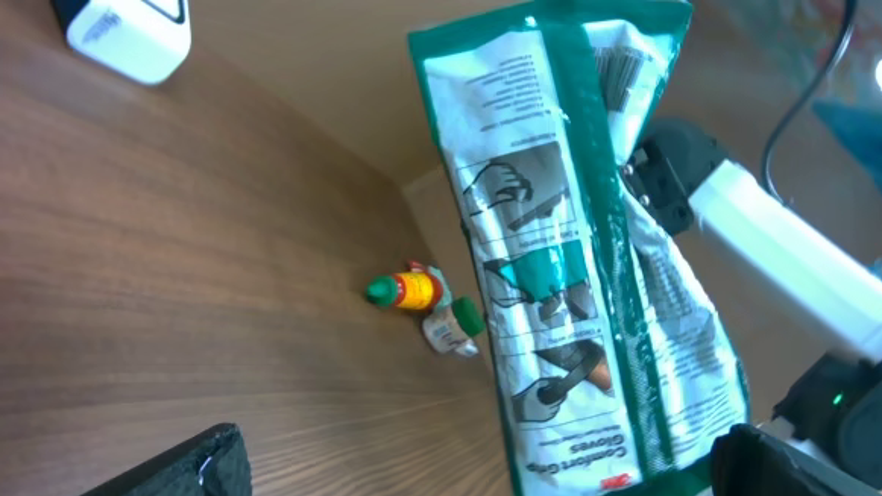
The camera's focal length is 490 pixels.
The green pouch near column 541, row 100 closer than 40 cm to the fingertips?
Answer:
Yes
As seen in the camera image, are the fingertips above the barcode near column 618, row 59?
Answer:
No
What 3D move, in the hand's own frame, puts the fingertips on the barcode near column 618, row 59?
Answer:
Right by 6.3 cm; up by 6.1 cm; forward by 18.4 cm
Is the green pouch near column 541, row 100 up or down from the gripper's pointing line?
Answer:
Up
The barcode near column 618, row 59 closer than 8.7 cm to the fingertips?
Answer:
No
